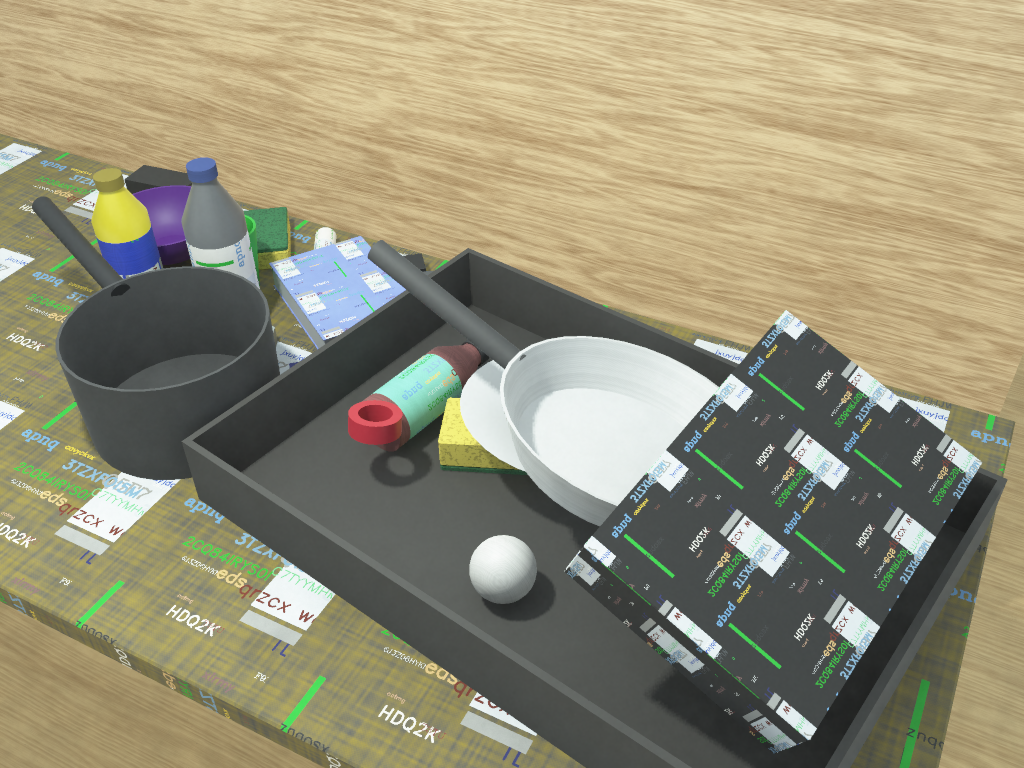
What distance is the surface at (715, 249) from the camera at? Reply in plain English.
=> Its depth is about 1.518 meters.
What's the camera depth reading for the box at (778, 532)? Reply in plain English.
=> 0.740 meters from the camera.
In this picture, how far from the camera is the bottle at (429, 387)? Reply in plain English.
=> Looks like 1.017 meters.
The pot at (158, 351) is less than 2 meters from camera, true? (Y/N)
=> Y
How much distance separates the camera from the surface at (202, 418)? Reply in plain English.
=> Close to 0.963 meters.
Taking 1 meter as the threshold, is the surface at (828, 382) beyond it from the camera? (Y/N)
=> N
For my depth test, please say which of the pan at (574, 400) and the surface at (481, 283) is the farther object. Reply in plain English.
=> That's the surface at (481, 283).
